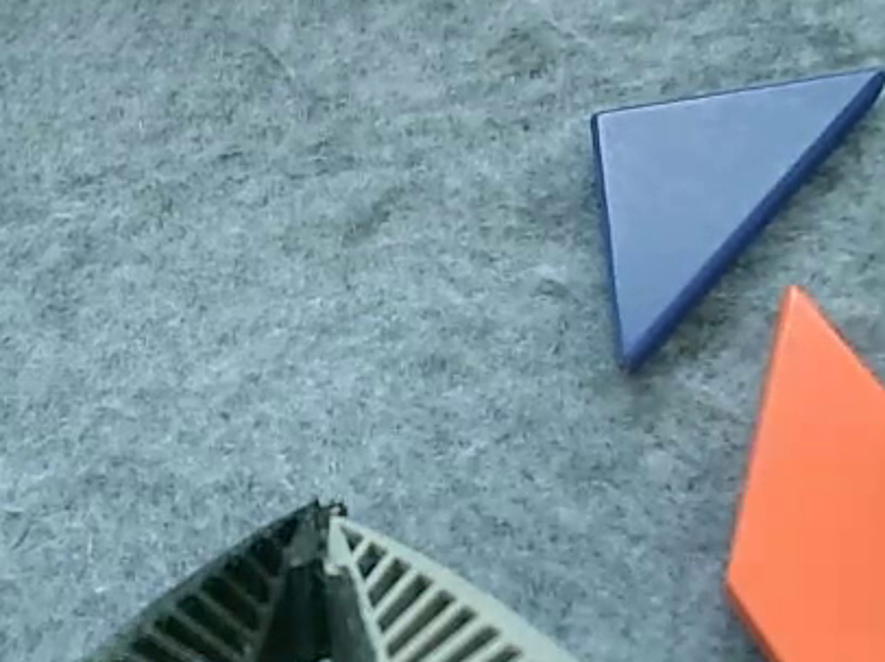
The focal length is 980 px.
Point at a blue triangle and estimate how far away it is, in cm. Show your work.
Pixel: (698, 170)
Endpoints: (627, 107), (762, 227)
Span in pixels = sqrt((762 - 627)^2 + (227 - 107)^2) = 181 px
Actual span ≈ 3.0 cm
Depth = focal length * actual span / span in pixels = 980 * 3.0 / 181 = 16.2 cm
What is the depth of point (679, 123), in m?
0.163
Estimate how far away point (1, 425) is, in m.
0.189
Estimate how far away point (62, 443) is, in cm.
18.4
